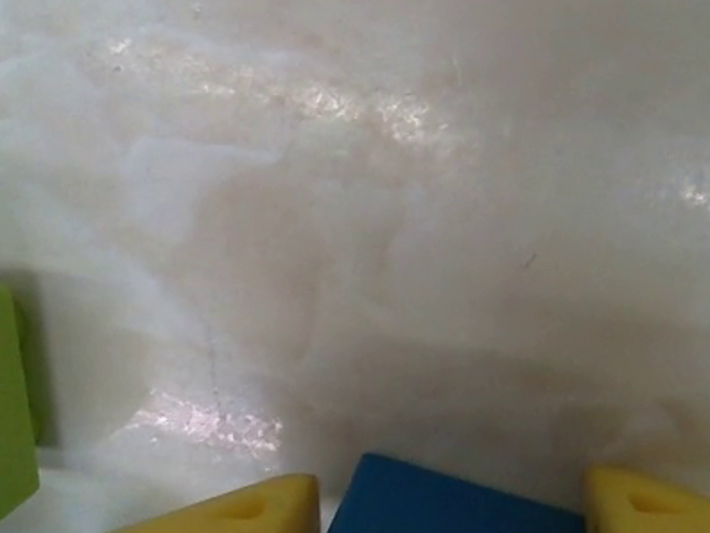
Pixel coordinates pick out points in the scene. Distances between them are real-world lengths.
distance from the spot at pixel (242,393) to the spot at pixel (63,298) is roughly 3 cm
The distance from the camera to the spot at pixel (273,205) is 9 cm.
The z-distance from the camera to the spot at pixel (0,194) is 10 cm.
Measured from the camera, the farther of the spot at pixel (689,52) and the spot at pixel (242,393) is the spot at pixel (242,393).
